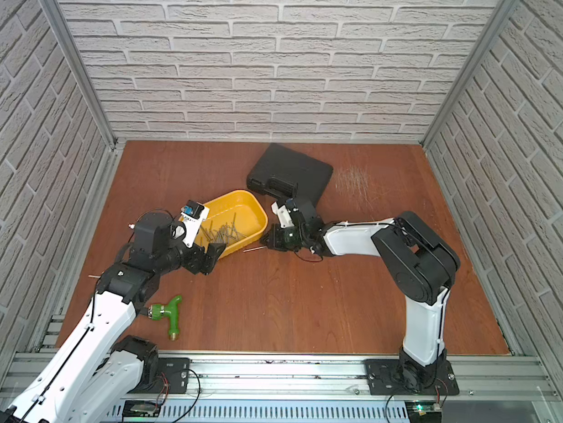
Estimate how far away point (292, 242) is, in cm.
85.4
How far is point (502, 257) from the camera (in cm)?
89.1
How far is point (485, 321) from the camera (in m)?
0.844
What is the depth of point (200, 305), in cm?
86.1
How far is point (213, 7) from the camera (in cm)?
89.0
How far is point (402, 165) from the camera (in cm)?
117.3
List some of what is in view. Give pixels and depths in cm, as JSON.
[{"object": "black plastic tool case", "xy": [282, 173], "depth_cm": 108.6}]
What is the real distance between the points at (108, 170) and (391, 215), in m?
0.968
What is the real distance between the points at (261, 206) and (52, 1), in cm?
77.9
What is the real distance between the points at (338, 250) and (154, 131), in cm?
83.0
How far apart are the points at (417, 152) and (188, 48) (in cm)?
88.8
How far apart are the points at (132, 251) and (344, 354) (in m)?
0.559
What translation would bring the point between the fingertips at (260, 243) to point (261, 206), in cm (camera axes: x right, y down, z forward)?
0.4, -10.8, 0.6
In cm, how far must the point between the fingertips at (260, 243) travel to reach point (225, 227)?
11.4
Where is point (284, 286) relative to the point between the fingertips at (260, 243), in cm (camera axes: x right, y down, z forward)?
6.3, 10.3, -6.9
